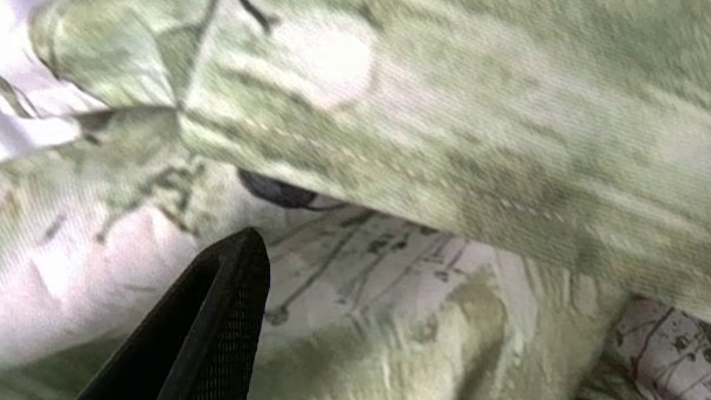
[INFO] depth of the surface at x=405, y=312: 22.1 cm
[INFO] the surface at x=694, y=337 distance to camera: 34.4 cm
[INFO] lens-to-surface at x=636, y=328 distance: 34.2 cm
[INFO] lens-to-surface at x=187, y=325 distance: 11.8 cm
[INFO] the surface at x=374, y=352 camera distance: 23.1 cm
